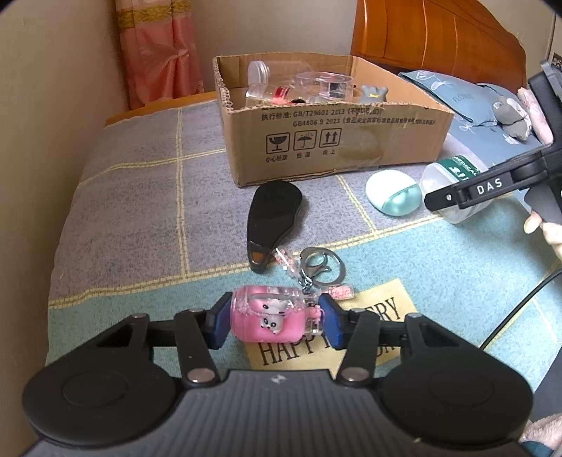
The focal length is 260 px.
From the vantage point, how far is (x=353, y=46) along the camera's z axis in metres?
0.88

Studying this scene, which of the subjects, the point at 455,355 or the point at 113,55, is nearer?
the point at 455,355

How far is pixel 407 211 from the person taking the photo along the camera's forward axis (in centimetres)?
21.3

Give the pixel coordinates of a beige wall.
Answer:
(53, 105)

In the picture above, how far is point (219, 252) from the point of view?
189 millimetres

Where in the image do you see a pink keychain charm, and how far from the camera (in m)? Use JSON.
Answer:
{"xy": [269, 318], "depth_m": 0.127}

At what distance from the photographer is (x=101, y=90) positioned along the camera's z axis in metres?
0.44

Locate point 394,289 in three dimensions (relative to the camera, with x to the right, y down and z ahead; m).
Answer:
(0.084, 0.039, 0.174)

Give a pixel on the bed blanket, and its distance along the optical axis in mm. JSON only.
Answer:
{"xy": [141, 211], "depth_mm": 208}

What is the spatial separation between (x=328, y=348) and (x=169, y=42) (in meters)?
0.80

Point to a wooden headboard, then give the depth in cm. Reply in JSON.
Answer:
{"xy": [439, 39], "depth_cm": 82.0}

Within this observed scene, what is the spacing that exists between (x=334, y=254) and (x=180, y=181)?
0.16 meters

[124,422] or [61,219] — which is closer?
[124,422]

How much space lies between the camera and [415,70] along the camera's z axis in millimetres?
925

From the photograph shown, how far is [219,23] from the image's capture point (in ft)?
2.50

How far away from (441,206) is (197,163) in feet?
0.79

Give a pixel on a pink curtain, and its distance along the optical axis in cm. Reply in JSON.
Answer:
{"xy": [158, 53], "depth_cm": 55.5}

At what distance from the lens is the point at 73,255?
172 mm

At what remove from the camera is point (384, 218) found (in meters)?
0.22

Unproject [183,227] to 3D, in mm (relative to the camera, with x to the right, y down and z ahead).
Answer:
(-76, -7, 201)

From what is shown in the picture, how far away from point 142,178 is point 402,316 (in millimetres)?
263

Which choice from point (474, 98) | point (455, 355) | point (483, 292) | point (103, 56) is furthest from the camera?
point (474, 98)
